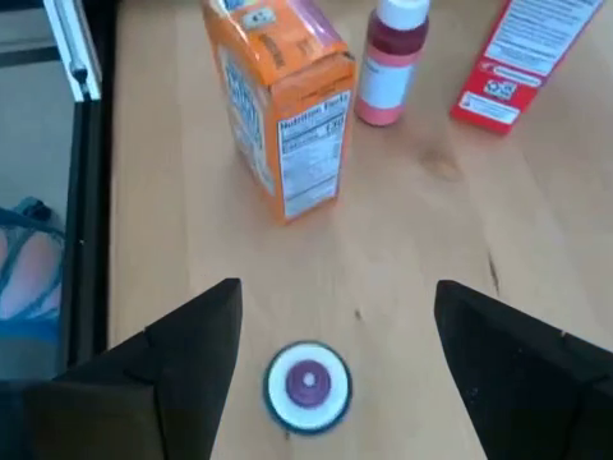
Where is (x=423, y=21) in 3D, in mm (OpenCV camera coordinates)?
(64, -114, 224)

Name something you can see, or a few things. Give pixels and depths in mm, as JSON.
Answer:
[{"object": "violet bottle", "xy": [307, 385], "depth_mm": 137}, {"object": "pink bottle", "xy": [390, 63], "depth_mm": 244}, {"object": "orange box", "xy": [280, 95], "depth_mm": 161}, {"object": "red box", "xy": [521, 63], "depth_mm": 237}]

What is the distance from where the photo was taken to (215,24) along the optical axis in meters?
0.18

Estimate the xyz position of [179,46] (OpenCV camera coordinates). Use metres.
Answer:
(-0.103, -0.148, 0.334)

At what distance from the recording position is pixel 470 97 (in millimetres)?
274

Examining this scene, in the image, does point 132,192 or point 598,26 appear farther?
point 598,26

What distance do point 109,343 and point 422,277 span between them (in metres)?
0.19

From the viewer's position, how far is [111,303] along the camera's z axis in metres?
0.25

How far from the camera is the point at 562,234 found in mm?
264

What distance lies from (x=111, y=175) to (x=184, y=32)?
140mm

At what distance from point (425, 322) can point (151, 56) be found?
287 millimetres

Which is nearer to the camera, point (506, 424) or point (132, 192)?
point (506, 424)

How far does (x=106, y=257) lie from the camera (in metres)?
0.27

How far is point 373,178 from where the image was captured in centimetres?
28.2

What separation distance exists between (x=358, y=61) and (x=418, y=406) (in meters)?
0.25

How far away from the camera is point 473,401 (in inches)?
3.48

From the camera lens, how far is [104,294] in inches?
10.04
